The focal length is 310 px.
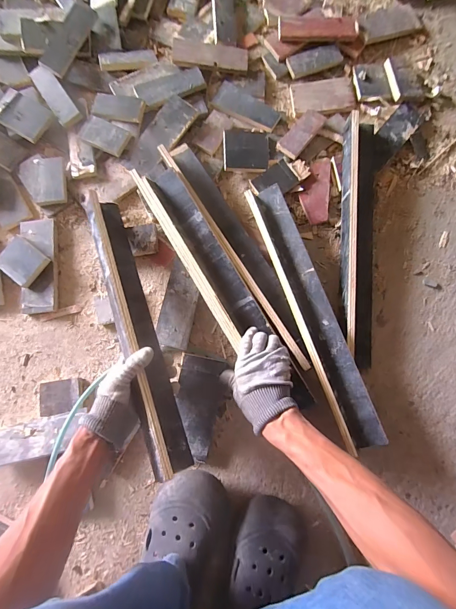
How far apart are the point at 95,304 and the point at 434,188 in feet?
2.519

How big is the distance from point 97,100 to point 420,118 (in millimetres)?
721

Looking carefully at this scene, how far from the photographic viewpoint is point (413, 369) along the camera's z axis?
608 mm

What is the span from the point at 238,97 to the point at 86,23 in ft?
1.216

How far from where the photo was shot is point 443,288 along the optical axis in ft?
2.082

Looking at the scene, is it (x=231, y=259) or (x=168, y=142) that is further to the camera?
(x=168, y=142)

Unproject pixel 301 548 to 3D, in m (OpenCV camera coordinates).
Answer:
(0.123, 0.407, 0.509)

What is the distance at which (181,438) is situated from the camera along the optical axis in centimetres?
47.7

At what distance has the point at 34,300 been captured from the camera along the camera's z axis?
60.9 cm

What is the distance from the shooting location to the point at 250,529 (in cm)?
50.1

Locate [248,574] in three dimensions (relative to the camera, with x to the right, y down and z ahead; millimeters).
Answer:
(33, 420, 476)

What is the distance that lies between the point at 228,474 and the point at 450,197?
0.739 m

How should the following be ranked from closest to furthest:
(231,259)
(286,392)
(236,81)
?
1. (286,392)
2. (231,259)
3. (236,81)

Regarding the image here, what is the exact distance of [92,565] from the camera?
1.780 ft

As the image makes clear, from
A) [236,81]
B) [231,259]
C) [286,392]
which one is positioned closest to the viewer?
[286,392]

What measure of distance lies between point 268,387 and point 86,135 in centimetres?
62.6

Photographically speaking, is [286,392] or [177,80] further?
[177,80]

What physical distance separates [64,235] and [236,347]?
17.07 inches

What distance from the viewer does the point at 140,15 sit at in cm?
71.4

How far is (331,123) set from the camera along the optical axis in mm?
685

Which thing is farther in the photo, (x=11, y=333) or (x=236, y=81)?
(x=236, y=81)

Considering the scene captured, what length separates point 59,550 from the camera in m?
0.346

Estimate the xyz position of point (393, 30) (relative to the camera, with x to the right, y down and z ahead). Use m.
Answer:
(0.386, -0.639, 0.711)
